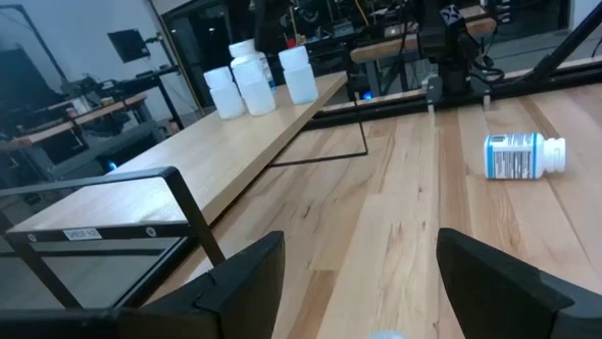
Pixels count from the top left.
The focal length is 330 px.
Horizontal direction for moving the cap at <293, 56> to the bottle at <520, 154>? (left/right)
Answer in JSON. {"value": "right"}
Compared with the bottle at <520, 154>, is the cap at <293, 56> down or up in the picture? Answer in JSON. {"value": "up"}
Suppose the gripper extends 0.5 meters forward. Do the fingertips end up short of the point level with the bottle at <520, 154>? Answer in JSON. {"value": false}
